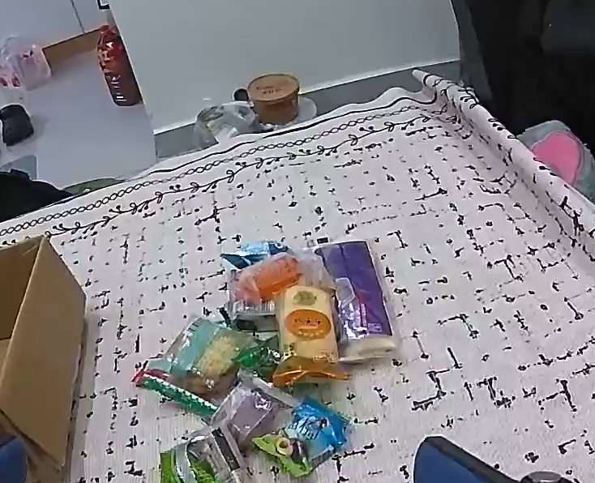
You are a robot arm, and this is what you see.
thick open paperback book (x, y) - not visible
